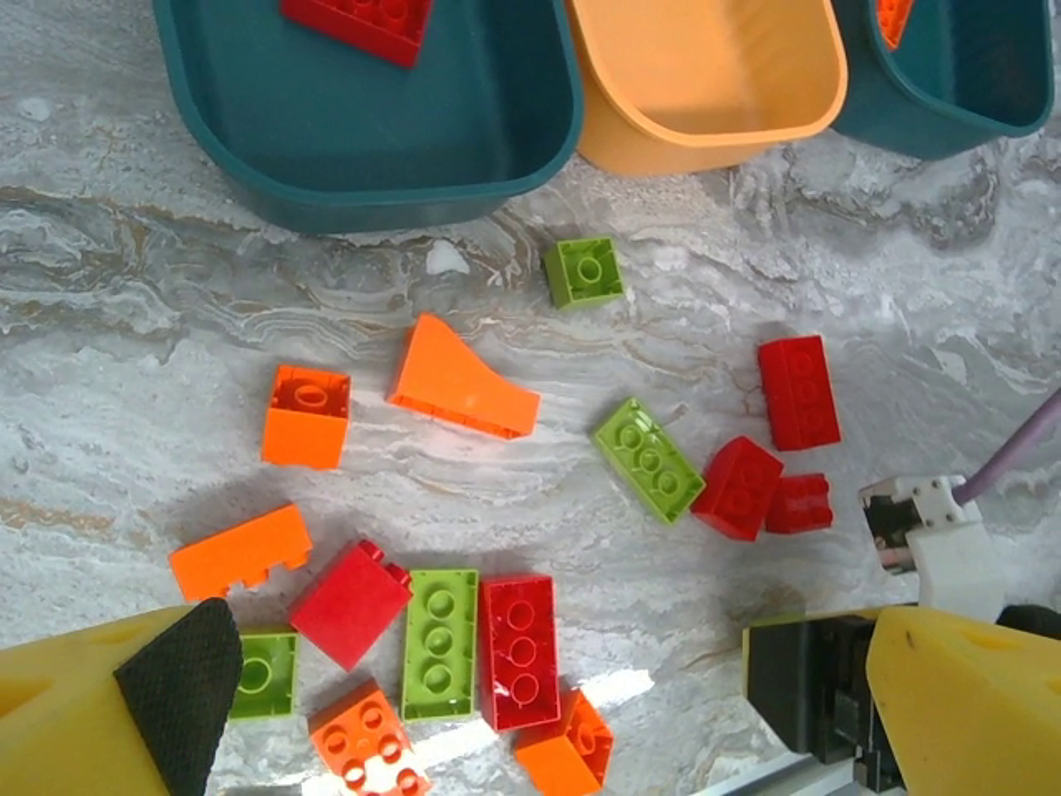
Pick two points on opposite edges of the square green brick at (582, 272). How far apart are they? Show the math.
Actual size ≈ 3.7 cm
Edge pixels: (550, 280), (618, 265)
Size in the image = √((618 - 550)² + (280 - 265)²) = 70 px
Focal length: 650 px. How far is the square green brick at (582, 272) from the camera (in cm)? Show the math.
Distance from the camera = focal length × actual size / size in the image = 650 × 3.7 / 70 = 34.4 cm
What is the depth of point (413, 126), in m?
0.323
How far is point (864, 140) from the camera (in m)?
0.438
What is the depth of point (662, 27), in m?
0.390
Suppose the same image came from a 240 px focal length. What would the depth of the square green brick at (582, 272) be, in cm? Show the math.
Distance from the camera = focal length × actual size / size in the image = 240 × 3.7 / 70 = 12.7 cm
